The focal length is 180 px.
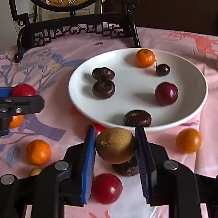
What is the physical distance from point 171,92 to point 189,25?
3.125 feet

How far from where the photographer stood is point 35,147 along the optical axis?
0.238 m

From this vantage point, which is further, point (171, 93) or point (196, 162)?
point (171, 93)

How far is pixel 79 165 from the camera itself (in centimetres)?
8.3

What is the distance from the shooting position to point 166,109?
0.992 ft

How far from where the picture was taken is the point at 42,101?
18.7 centimetres

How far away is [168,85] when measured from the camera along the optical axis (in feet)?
0.948

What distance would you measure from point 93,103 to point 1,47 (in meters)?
1.331

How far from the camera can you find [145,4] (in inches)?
41.07

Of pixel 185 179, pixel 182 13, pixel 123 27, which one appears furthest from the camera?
pixel 182 13

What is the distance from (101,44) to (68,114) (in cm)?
30.8

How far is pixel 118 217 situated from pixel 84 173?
150mm

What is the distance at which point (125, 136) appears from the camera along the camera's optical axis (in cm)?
11.6

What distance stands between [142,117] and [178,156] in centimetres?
7.8

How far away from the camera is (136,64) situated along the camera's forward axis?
414 millimetres

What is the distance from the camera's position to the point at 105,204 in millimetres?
203

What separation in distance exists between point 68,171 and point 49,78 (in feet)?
1.216

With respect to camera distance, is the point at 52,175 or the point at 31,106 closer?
the point at 52,175

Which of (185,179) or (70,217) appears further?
(70,217)

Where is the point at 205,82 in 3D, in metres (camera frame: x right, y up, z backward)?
(0.176, 0.045, -0.299)

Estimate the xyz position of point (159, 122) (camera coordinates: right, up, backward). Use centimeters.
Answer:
(7.9, -2.2, -28.1)

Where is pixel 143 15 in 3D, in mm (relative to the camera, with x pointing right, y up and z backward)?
(225, 619, -1095)

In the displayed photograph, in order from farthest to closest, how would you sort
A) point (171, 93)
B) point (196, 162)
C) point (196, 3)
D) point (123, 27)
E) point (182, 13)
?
point (182, 13) > point (196, 3) > point (123, 27) > point (171, 93) > point (196, 162)
